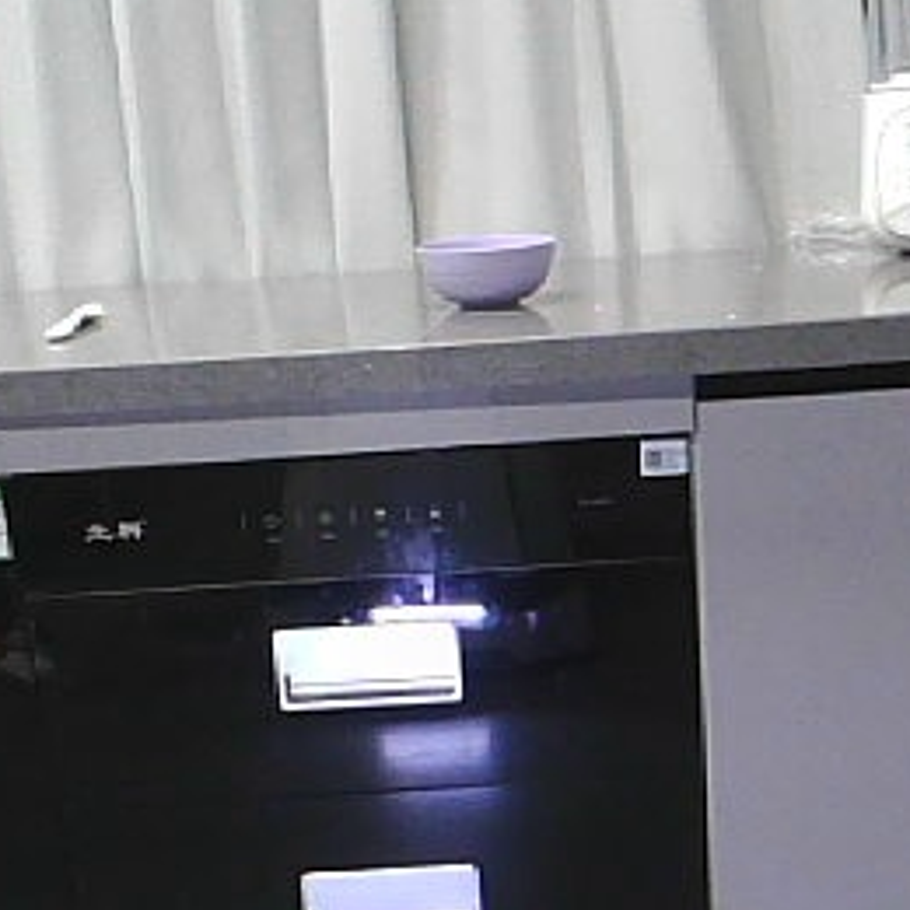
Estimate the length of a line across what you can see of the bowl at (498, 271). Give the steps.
True span ≈ 11.5 cm
Edge pixels: (425, 271), (547, 271)
Apparent span = 547 - 425 = 122 px
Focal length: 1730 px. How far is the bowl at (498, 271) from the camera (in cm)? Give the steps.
Distance from the camera = focal length * true span / apparent span = 1730 * 11.5 / 122 = 163.1 cm
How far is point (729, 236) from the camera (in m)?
1.90
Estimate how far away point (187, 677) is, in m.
1.49
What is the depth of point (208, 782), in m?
1.52
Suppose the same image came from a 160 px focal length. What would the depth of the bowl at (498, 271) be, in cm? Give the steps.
Distance from the camera = focal length * true span / apparent span = 160 * 11.5 / 122 = 15.1 cm
